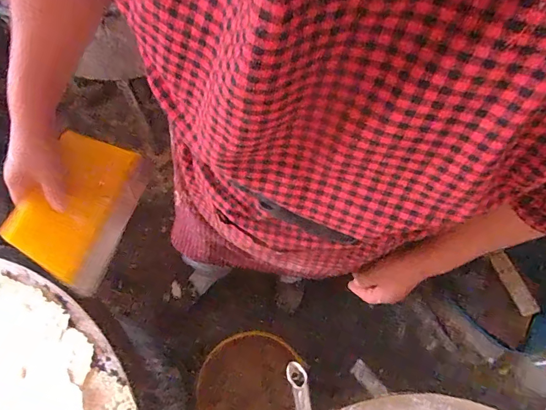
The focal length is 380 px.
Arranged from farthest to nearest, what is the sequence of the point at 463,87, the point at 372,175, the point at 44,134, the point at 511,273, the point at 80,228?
1. the point at 511,273
2. the point at 80,228
3. the point at 44,134
4. the point at 372,175
5. the point at 463,87

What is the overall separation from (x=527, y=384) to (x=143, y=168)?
3.061 feet

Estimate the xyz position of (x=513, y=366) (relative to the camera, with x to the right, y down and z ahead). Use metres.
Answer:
(0.552, 0.370, 0.914)

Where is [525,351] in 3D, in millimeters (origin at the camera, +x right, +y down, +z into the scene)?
(567, 330, 896)

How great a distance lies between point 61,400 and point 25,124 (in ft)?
1.06

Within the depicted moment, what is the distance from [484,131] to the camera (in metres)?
0.19

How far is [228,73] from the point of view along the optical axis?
0.604 ft

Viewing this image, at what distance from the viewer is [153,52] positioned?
0.23 metres

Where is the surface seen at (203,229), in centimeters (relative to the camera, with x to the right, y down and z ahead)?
(-11.3, 4.0, 62.1)

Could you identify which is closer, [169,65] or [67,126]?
[169,65]

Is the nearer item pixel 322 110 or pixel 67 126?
pixel 322 110

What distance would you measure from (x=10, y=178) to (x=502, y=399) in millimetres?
1053

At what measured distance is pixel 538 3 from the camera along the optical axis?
14.3 centimetres

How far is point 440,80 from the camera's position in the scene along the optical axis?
0.569ft

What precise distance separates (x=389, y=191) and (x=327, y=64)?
0.09 m

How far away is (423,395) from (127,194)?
0.47 meters

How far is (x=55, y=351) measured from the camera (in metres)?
0.47

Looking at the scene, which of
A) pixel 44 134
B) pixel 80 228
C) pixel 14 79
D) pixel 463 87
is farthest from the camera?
pixel 80 228

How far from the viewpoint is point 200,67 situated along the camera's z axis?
226 mm

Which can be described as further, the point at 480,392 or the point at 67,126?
the point at 480,392

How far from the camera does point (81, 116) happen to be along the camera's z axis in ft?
1.52

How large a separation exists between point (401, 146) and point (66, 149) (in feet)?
1.33

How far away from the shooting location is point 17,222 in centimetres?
42.9
